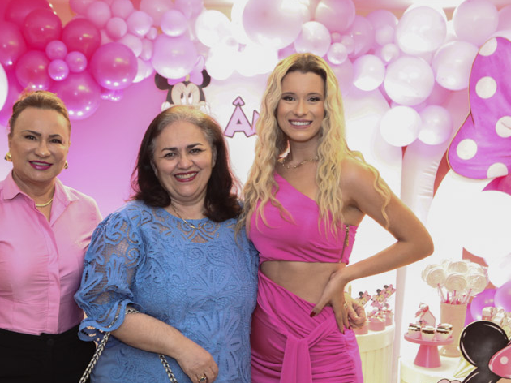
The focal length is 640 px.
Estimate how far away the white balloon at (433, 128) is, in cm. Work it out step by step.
Edge pixels: (435, 105), (435, 145)
Physical size ≈ 25.2 cm
Size in pixels = 145 - 105 = 40 px
Distance from the camera = focal length × physical size / size in pixels = 640 × 25.2 / 40 = 403.2 cm
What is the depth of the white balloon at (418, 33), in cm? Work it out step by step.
Edge pixels: (395, 30), (447, 30)
Physical size ≈ 30.0 cm
Size in pixels = 447 - 395 = 52 px
Distance from the camera = focal length × physical size / size in pixels = 640 × 30.0 / 52 = 369.2 cm
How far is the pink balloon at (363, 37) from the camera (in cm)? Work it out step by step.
Edge pixels: (359, 15), (361, 55)
Physical size ≈ 24.7 cm
Size in pixels = √((361 - 359)² + (55 - 15)²) = 40 px
Distance from the camera = focal length × physical size / size in pixels = 640 × 24.7 / 40 = 395.2 cm
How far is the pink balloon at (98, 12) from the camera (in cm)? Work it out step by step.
Edge pixels: (89, 5), (109, 19)
Physical size ≈ 14.6 cm
Size in pixels = √((109 - 89)² + (19 - 5)²) = 24 px
Distance from the camera = focal length × physical size / size in pixels = 640 × 14.6 / 24 = 389.3 cm
